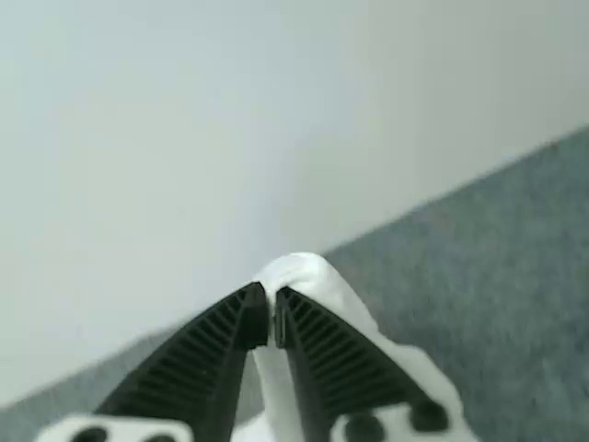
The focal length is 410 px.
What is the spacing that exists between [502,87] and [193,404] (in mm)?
558

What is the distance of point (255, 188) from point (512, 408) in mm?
324

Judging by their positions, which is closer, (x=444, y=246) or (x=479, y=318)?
(x=479, y=318)

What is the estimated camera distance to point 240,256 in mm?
513

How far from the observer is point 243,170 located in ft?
1.48

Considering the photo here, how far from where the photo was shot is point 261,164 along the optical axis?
456mm

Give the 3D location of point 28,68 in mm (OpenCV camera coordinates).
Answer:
(-211, -123, 332)

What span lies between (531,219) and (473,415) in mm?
268

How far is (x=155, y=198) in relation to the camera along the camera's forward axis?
433mm

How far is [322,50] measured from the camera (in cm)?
41.5

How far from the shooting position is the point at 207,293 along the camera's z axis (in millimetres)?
525

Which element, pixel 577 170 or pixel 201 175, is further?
pixel 577 170

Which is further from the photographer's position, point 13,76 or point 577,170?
point 577,170

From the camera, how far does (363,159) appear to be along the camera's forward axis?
0.50 metres

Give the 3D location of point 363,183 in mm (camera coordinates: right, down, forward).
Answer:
(88, -49, 523)

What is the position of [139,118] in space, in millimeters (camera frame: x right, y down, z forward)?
(-142, -96, 384)

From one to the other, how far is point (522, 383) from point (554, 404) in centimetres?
2.9

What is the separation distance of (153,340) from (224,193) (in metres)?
0.21

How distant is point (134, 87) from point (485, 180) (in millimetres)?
473

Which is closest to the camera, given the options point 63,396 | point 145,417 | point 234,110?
point 145,417

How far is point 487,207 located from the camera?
21.66 inches

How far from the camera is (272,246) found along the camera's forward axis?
0.52 meters

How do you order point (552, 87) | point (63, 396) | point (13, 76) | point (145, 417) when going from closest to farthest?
point (145, 417), point (13, 76), point (63, 396), point (552, 87)
